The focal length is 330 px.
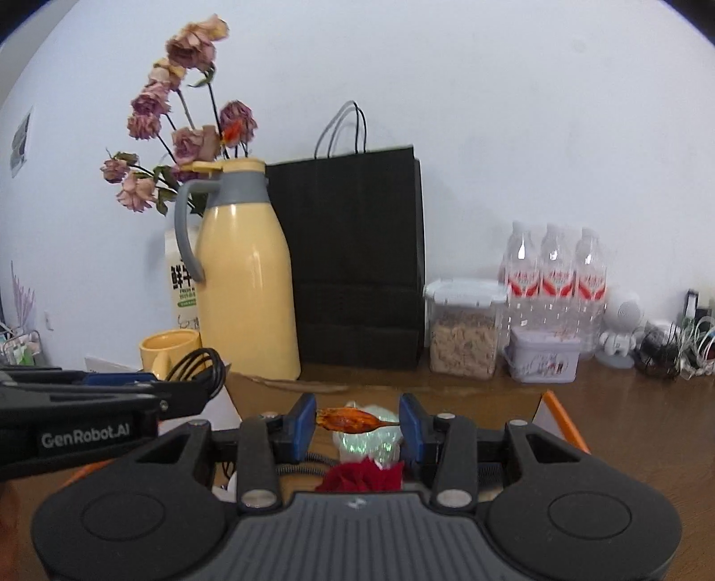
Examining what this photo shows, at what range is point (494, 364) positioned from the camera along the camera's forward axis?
1.437ft

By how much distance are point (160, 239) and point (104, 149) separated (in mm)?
448

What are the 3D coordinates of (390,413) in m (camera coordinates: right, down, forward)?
(0.028, 0.077, 0.277)

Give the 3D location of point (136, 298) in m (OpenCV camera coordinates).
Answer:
(-0.622, -0.069, 0.787)

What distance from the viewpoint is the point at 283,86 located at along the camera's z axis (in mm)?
531

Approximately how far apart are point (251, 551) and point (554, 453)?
0.244 feet

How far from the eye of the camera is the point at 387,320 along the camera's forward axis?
0.485m

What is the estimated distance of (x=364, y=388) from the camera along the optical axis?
0.291 meters

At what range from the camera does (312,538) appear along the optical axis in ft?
0.143

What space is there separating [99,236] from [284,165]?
75.7 centimetres

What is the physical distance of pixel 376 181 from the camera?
43.9 centimetres

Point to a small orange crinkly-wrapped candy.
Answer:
(350, 418)

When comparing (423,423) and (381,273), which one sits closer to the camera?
(423,423)

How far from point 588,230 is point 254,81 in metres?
0.706

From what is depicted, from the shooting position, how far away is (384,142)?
520 millimetres

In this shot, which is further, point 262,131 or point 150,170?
point 150,170

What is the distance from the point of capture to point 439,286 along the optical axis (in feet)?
1.534
